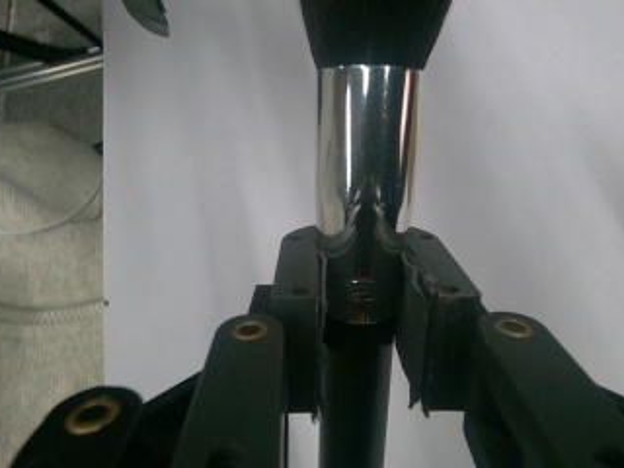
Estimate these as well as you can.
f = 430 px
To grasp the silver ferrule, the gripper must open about 0.02 m.
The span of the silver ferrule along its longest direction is 0.03 m.
